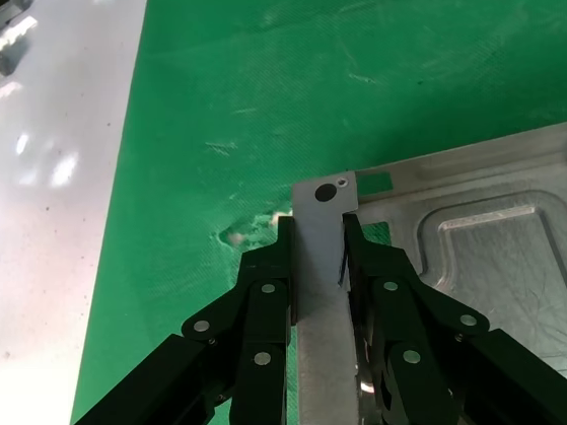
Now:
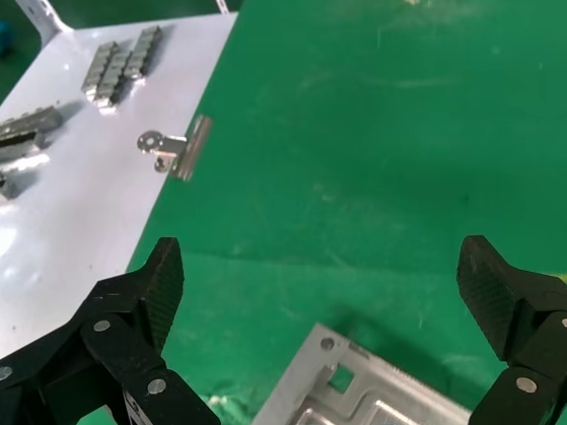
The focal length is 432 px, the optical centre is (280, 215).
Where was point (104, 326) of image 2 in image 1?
on the gripper
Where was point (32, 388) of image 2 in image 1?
on the gripper
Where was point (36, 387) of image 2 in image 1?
on the gripper
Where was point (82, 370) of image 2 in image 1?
on the gripper
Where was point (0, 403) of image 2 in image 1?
on the gripper
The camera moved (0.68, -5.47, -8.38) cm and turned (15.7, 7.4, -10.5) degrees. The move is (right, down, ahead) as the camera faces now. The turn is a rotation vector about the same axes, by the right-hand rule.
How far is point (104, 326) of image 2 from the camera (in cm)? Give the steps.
Same point in image 1: it moves with the camera, so can't triangulate
Depth by eye ≈ 10.7 cm
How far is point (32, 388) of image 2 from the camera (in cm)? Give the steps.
Same point in image 1: it moves with the camera, so can't triangulate
Depth by eye ≈ 9.3 cm
